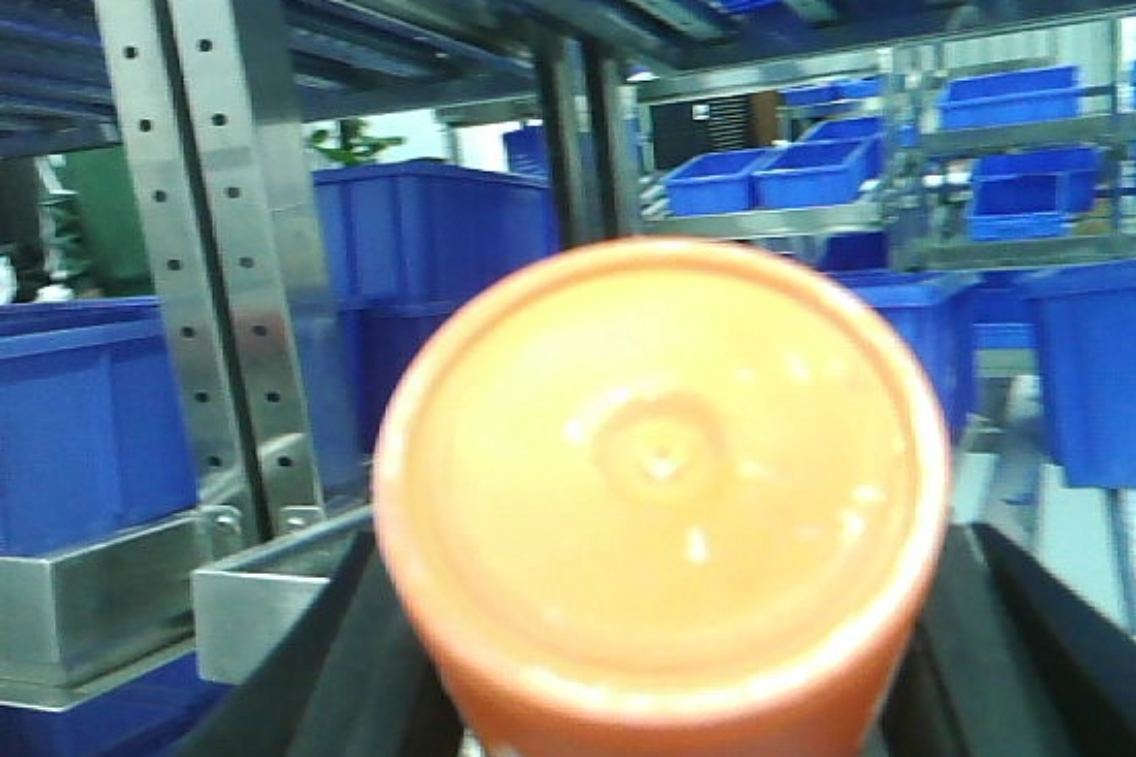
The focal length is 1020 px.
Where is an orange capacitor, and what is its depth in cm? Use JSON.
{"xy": [662, 461], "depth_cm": 8.4}
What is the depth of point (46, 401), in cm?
77.2
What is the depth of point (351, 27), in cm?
119.6
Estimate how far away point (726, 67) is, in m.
1.348
